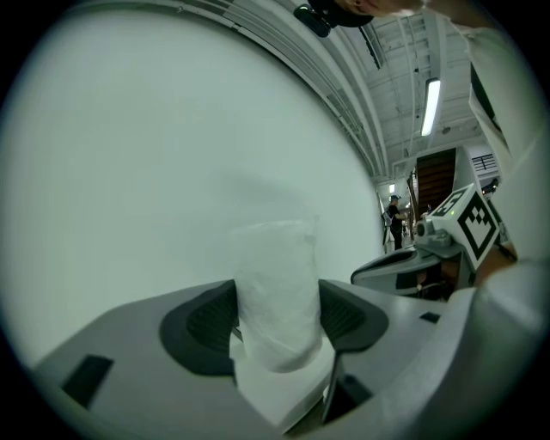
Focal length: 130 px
Prompt: Is the roll at [277, 290] more distant from the camera than 0.09 meters? (Y/N)
Response: N

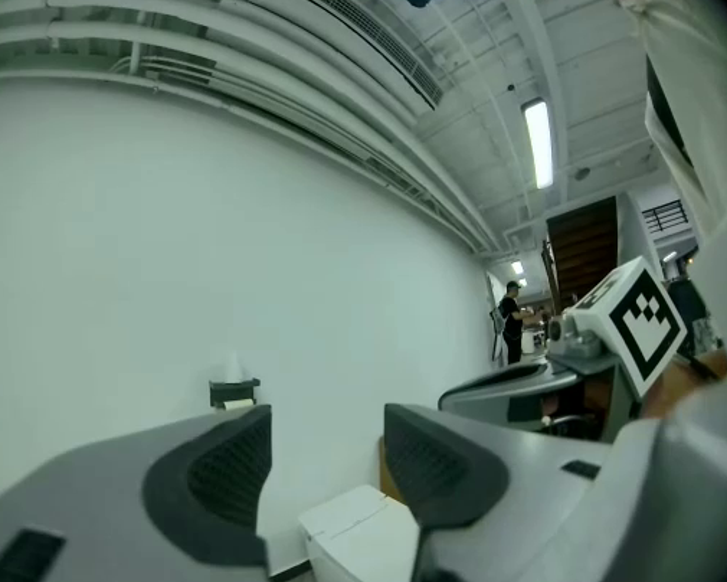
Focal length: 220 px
Prompt: Is the holder at [235, 394] more distant from the camera than 1.3 meters? (Y/N)
Response: N

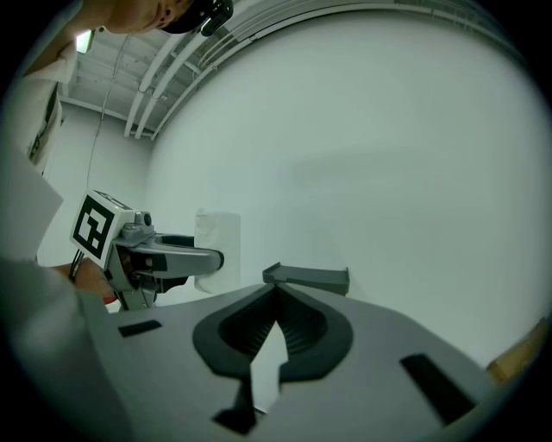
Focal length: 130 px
Prompt: Is the holder at [309, 276] more distant from the camera than 0.51 meters? (Y/N)
Response: N

